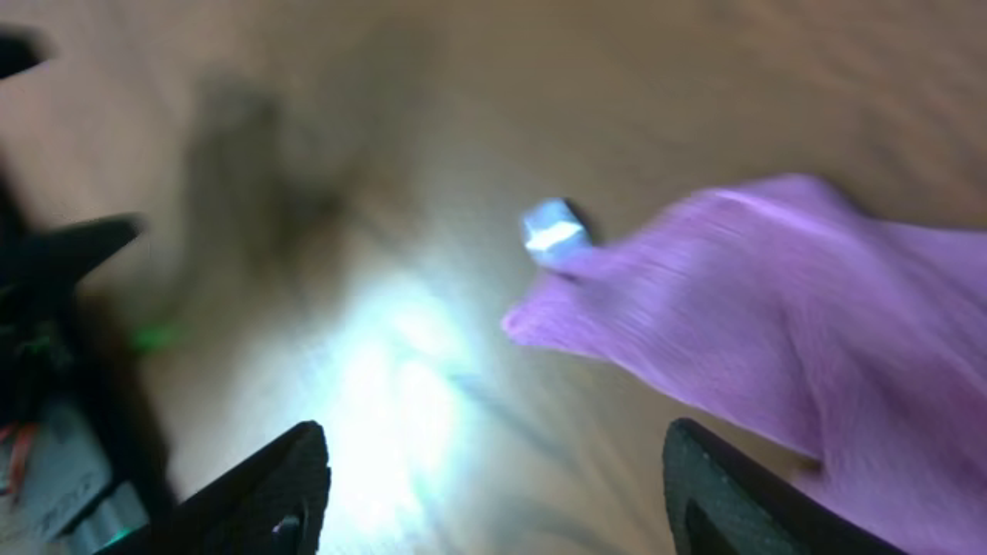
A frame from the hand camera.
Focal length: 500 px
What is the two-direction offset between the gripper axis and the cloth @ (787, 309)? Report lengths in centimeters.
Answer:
12.2 cm to the right; 2.7 cm down
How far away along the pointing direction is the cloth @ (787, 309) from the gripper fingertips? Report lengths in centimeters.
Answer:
approximately 11.0 cm
